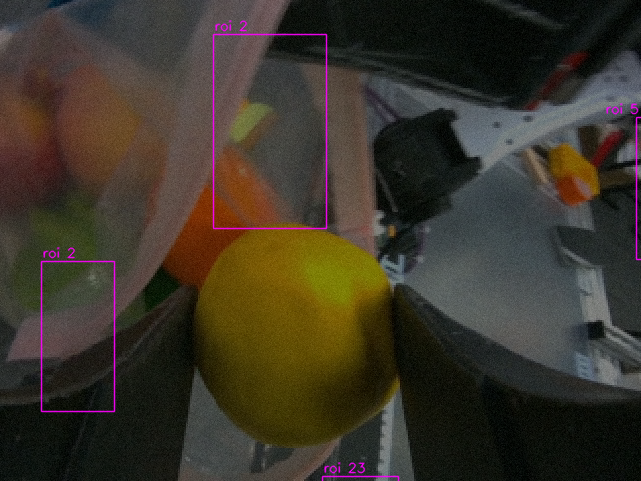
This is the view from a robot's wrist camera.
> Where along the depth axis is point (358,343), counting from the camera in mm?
120 mm.
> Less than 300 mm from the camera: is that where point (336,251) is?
Yes.
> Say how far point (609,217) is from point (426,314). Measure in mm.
3532 mm.
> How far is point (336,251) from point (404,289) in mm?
26 mm.
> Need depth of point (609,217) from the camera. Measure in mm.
3048 mm.
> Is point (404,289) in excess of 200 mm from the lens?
No.
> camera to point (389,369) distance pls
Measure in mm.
128 mm.
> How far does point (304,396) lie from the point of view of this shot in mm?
118 mm.
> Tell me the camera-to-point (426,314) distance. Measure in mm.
115 mm.
